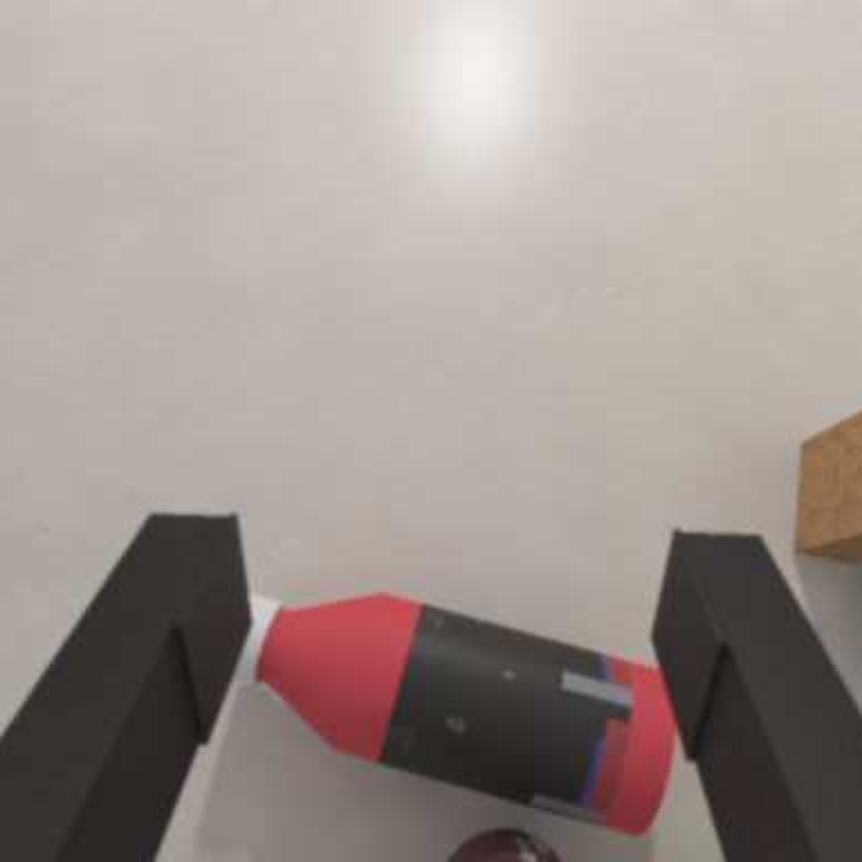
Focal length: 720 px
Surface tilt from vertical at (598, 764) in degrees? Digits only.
75
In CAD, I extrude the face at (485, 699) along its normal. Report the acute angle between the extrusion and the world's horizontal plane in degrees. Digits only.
84
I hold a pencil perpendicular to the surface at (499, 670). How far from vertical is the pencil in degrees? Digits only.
27
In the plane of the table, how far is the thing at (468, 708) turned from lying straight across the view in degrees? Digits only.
16
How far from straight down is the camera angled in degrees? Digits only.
17
